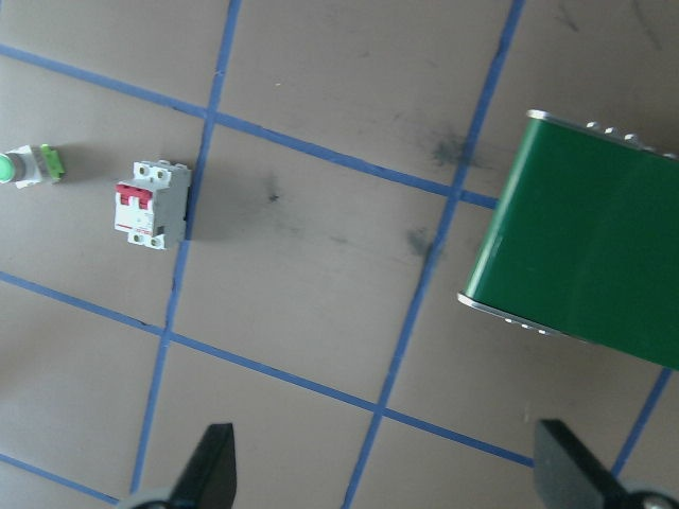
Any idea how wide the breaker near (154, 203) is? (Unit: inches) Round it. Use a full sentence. Side to side, the width of the breaker near (154, 203) is about 3 inches.
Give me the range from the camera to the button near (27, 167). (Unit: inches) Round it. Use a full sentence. The camera sees the button near (27, 167) at a depth of 18 inches.
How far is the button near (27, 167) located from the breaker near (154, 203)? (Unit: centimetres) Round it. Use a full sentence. In the real scene, the button near (27, 167) and the breaker near (154, 203) are separated by 15 centimetres, point to point.
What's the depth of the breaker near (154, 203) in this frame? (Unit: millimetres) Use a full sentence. Relative to the camera, the breaker near (154, 203) sits at a depth of 432 millimetres.
